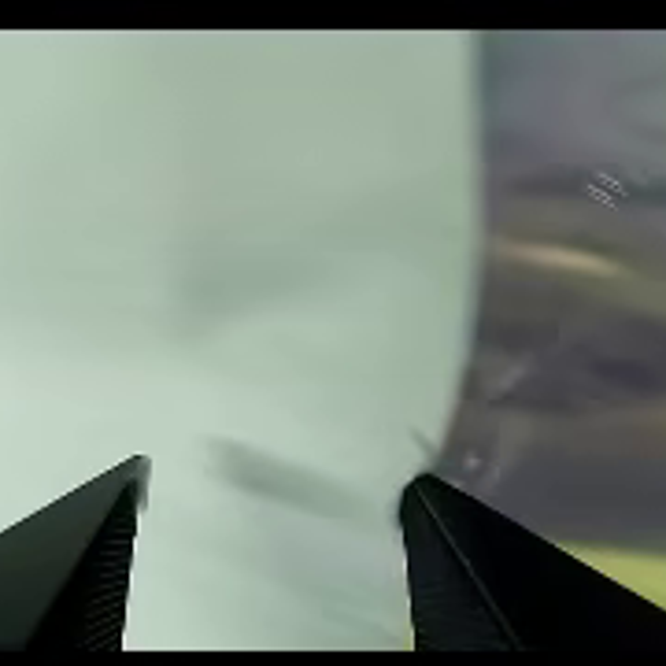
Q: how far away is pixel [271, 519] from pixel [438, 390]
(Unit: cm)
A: 6.9 cm
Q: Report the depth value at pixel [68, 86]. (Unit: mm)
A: 203 mm
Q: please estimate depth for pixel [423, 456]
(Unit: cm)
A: 19.3 cm
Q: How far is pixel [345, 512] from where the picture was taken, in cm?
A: 21.2 cm
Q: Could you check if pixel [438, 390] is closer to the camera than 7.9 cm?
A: no
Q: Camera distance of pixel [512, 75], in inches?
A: 6.0 in
